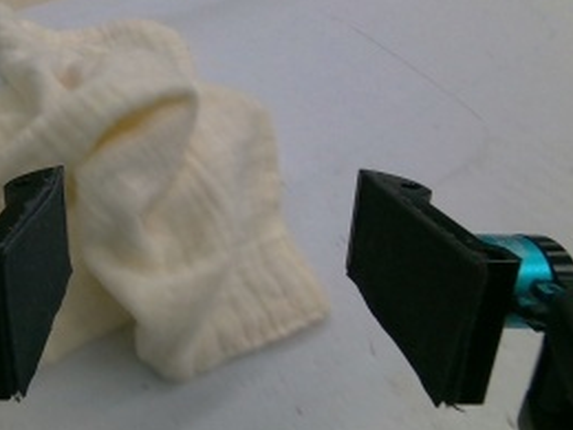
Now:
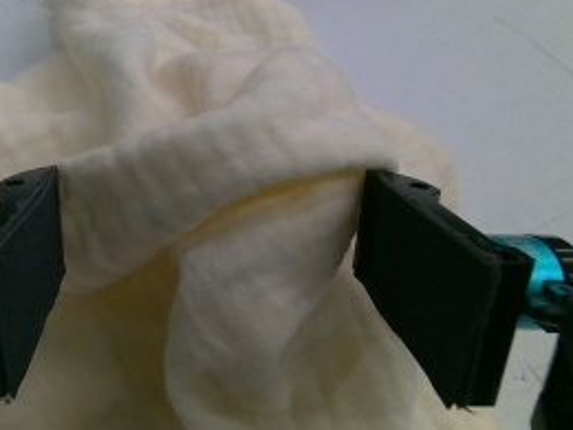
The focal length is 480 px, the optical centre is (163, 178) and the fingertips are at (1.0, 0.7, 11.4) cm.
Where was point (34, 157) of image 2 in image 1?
out of view
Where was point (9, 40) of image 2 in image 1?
out of view
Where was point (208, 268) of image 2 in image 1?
[90, 174]
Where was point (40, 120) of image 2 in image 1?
out of view
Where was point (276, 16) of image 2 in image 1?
[159, 37]
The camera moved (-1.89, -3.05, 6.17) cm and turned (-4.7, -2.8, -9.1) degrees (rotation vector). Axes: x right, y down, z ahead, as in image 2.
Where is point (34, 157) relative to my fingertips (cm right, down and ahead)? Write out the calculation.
Match in image 1: out of view, so can't triangulate
Estimated depth ≈ 11.5 cm
Right of the camera = (x − centre x) × depth / focal length = (34 − 163) × 11.5 / 480 = -3.1 cm
Down from the camera = (y − centre y) × depth / focal length = (157 − 178) × 11.5 / 480 = -0.5 cm
Offset = (right, down, depth) − fingertips = (-3.1, -0.5, 11.5) − (1.0, 0.7, 11.4) = (-4.1, -1.2, 0.1) cm
Is that point where the fingertips would close? maybe
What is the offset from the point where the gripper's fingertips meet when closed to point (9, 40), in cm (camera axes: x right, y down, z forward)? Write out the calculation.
Match in image 1: out of view, so can't triangulate
Estimated depth ≈ 20.0 cm
Right of the camera = (x − centre x) × depth / focal length = (9 − 163) × 20.0 / 480 = -6.4 cm
Down from the camera = (y − centre y) × depth / focal length = (40 − 178) × 20.0 / 480 = -5.8 cm
Offset = (right, down, depth) − fingertips = (-6.4, -5.8, 20.0) − (1.0, 0.7, 11.4) = (-7.4, -6.5, 8.6) cm
Is that point where the fingertips would close? no
